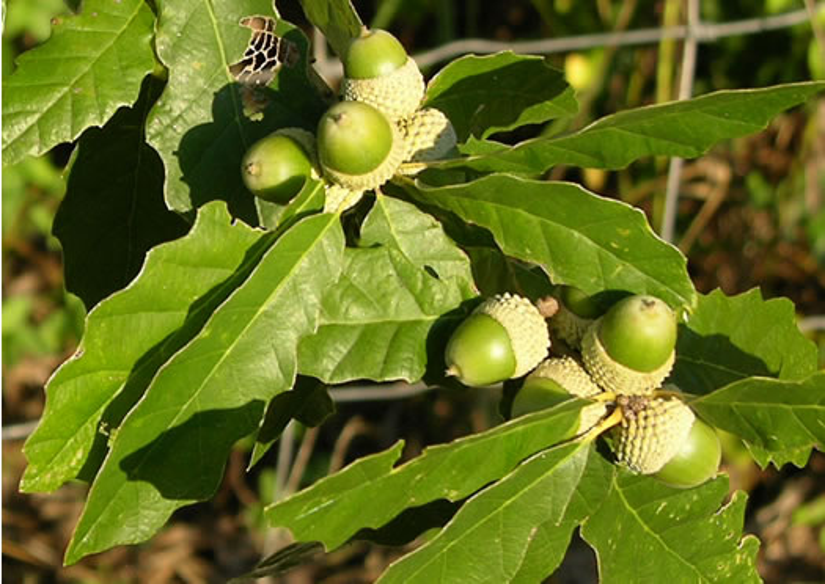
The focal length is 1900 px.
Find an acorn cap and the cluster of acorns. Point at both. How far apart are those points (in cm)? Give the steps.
Acorn cap: pixel (618, 371), depth ≈ 37.1 cm
Cluster of acorns: pixel (593, 374), depth ≈ 37.8 cm
Difference across the image ≈ 0.4 cm
Depth difference = 37.8 - 37.1 = 0.7 cm
Total distance = √(difference across the image² + depth difference²) = √(0.4² + 0.7²) = 0.8 cm
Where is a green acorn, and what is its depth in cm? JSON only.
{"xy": [665, 441], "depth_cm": 36.6}
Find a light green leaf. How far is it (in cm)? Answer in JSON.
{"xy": [211, 391], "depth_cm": 34.8}
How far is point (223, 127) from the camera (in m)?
0.39
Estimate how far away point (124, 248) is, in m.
0.42
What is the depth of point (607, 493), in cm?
38.1
